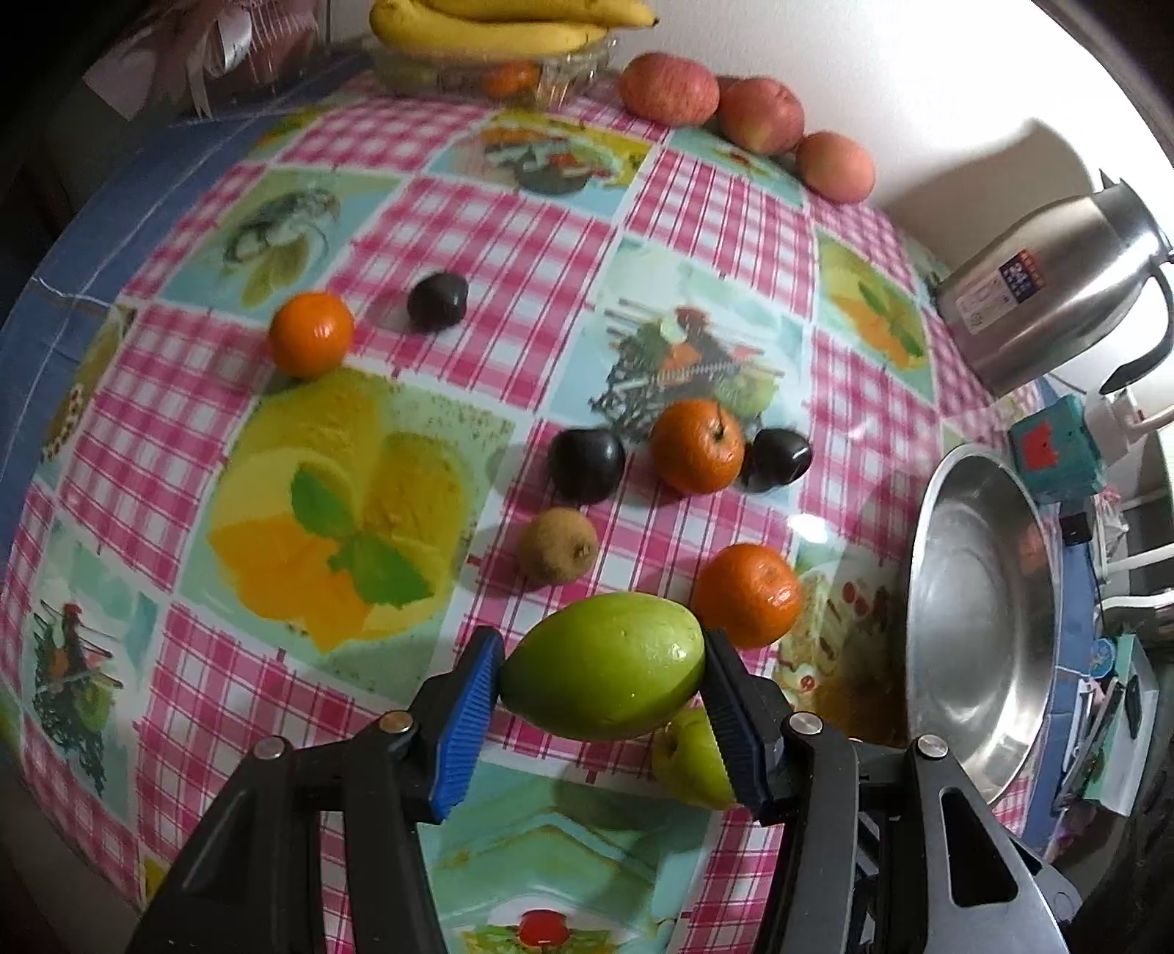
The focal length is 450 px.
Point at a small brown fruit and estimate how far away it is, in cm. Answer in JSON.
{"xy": [560, 541], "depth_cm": 14.3}
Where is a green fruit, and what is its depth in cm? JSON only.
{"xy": [609, 667], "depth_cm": 9.8}
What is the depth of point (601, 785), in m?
0.147
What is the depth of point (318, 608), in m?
0.139
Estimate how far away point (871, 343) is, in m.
0.238
